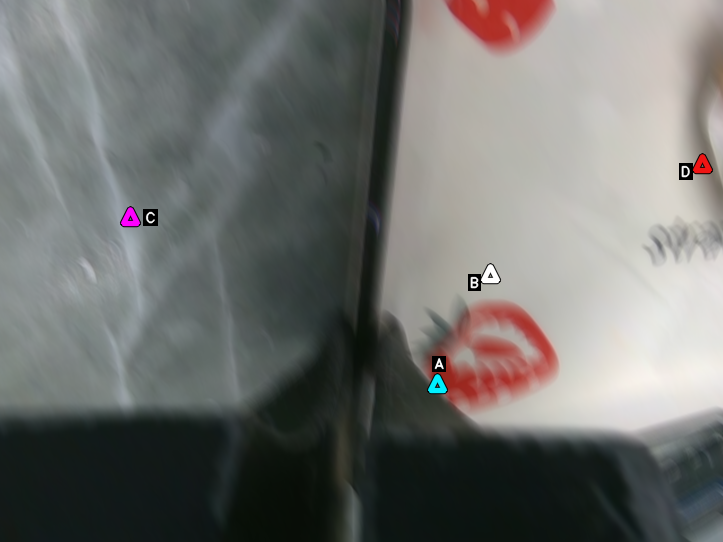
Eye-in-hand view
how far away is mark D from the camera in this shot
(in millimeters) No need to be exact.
165mm.

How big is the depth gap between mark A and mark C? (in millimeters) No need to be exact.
57mm.

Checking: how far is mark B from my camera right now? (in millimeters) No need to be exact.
159mm.

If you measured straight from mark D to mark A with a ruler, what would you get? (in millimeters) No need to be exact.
123mm.

